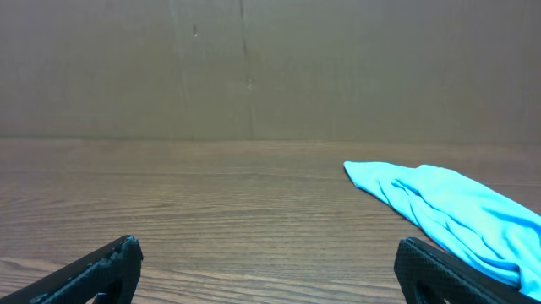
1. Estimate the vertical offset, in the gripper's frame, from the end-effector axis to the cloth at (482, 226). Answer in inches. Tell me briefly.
You'd move 6.0 inches down.
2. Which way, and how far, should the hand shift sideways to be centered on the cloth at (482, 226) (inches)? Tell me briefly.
From here, 10.4 inches to the right.
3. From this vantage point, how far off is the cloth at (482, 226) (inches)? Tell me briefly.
13.2 inches.
